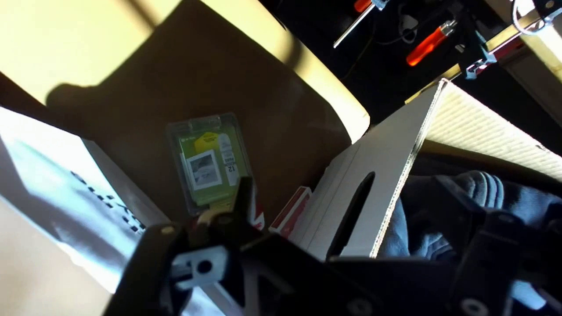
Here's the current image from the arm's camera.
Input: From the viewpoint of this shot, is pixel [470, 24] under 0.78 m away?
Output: yes
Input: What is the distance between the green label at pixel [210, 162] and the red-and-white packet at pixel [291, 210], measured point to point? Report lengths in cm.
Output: roughly 14.4 cm
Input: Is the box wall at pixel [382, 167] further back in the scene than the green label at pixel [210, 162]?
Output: no
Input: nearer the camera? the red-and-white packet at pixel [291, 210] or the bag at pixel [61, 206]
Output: the bag
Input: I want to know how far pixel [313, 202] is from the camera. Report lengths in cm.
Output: roughly 47.1 cm
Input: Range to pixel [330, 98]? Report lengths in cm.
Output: roughly 59.0 cm
